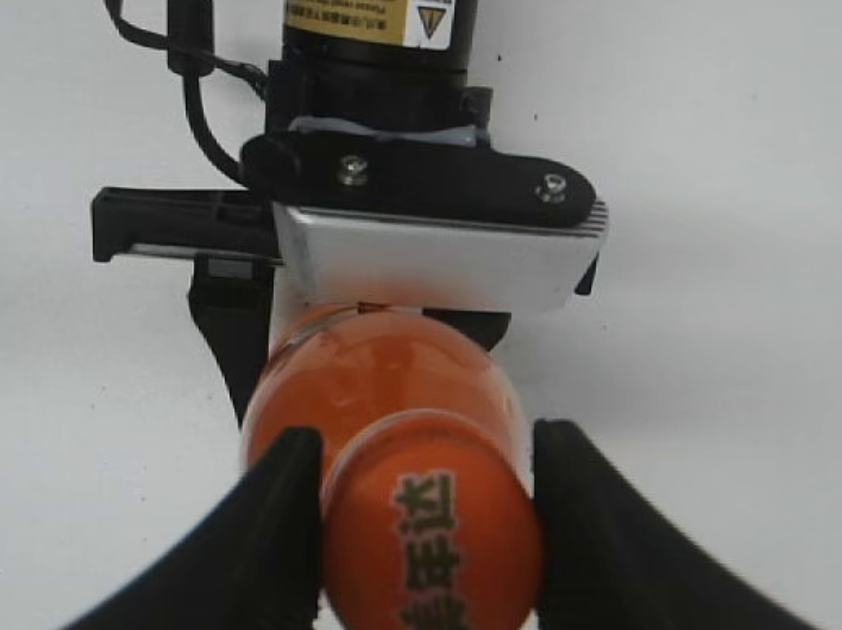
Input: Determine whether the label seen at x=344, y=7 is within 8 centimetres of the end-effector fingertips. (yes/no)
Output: No.
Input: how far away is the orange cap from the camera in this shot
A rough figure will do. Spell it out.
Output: Ten centimetres.
